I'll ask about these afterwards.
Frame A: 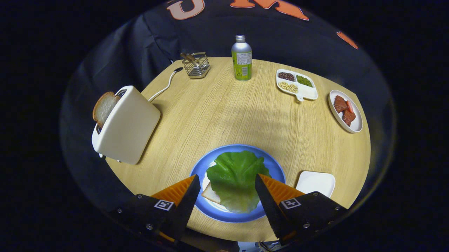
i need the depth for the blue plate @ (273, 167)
The blue plate @ (273, 167) sits about 209 millimetres away.
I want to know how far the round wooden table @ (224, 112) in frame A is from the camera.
Depth: 316 millimetres.
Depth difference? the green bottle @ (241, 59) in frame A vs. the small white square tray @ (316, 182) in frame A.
That's about 94 millimetres.
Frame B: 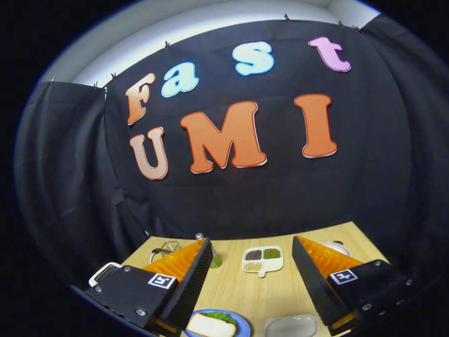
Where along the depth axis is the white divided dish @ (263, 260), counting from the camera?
I'd say 496 millimetres.
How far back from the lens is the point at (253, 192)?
680 millimetres, roughly.
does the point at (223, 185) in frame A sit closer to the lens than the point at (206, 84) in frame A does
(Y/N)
Y.
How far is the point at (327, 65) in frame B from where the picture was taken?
451 millimetres from the camera.
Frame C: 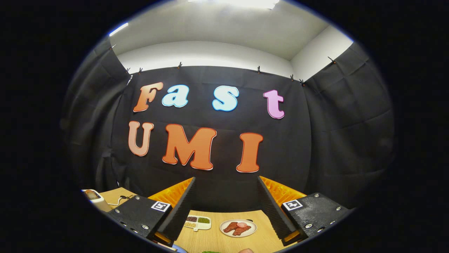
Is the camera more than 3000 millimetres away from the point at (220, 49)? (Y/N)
N.
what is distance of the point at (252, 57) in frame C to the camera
1642 millimetres, roughly.
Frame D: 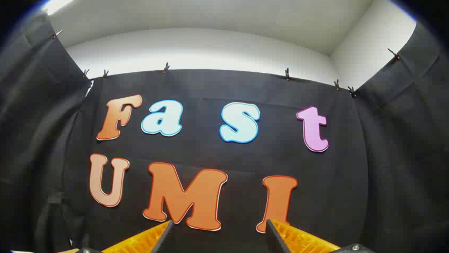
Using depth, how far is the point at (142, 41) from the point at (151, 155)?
It's about 2000 millimetres.
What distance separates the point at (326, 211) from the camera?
About 563 millimetres from the camera.
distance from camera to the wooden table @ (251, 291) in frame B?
Close to 361 millimetres.
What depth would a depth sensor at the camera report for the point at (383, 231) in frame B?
About 463 millimetres from the camera.
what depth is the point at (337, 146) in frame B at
516 millimetres from the camera.
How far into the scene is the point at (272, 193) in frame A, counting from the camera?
91 millimetres.
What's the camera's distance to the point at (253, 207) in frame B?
About 699 millimetres.
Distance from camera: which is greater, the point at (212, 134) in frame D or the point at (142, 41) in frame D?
The point at (142, 41) in frame D is deeper.
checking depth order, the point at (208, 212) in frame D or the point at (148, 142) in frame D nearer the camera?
The point at (208, 212) in frame D, by the look of it.
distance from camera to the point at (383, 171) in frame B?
Maybe 447 millimetres.
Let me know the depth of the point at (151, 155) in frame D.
Close to 746 millimetres.
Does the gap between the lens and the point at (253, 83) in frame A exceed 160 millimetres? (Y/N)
Y.
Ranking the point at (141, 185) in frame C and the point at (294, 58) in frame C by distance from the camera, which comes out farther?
The point at (294, 58) in frame C, I'd say.
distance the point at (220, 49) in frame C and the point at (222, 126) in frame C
Somewhere around 1856 millimetres.
